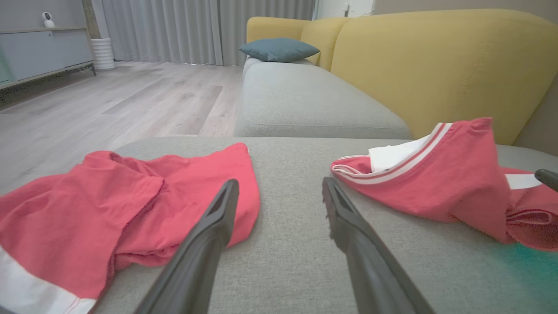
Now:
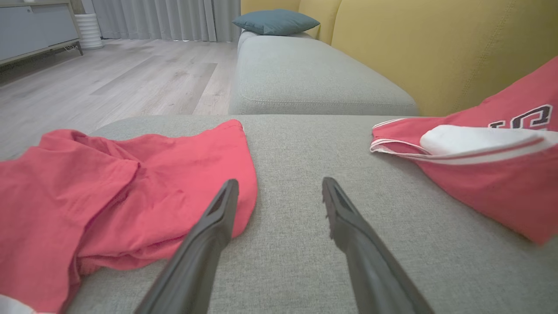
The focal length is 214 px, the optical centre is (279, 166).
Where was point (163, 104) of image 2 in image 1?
[171, 123]
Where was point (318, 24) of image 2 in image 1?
[318, 52]
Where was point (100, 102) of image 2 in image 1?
[111, 121]
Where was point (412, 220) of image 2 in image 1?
[391, 231]
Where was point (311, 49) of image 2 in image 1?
[311, 75]
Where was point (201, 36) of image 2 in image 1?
[208, 60]
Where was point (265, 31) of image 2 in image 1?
[269, 58]
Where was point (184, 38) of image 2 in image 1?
[192, 62]
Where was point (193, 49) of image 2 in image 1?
[201, 72]
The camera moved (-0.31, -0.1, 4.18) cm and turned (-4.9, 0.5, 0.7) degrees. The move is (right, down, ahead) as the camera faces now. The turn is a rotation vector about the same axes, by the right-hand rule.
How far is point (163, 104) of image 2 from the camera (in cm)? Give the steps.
Same point in image 1: (171, 123)
Lens distortion: small
Without the rotation = (171, 123) rotated by (4.9, -0.5, -0.7) degrees = (166, 105)
Parallax in x = 166 - 163 = 3 px, too small to triangulate
Depth by eye ≈ 128.1 cm
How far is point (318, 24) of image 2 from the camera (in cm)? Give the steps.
Same point in image 1: (318, 52)
Lens distortion: small
Without the rotation = (318, 52) rotated by (4.9, -0.5, -0.7) degrees = (316, 27)
Parallax in y = 27 - 24 = 3 px, too small to triangulate
Depth by eye ≈ 155.2 cm
